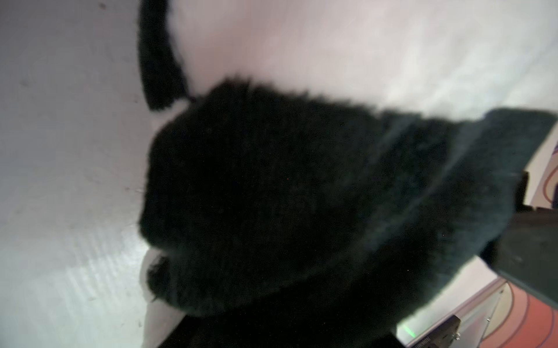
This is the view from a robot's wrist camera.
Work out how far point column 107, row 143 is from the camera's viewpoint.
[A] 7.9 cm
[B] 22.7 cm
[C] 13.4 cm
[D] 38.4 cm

A

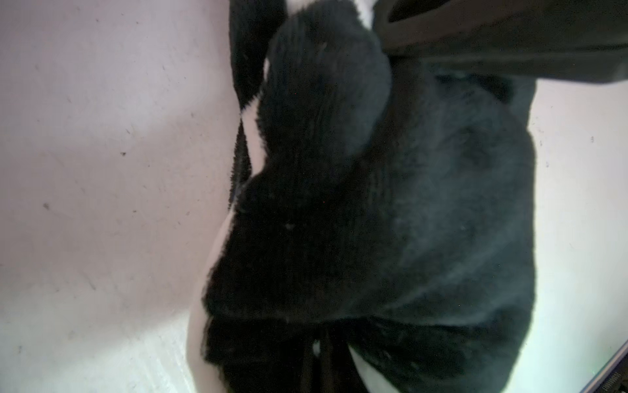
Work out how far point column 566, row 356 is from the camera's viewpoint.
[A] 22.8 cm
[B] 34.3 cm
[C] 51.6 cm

A

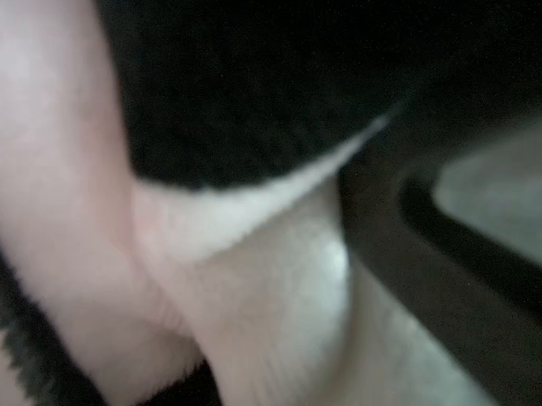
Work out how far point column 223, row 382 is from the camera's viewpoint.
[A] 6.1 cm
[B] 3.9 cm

A

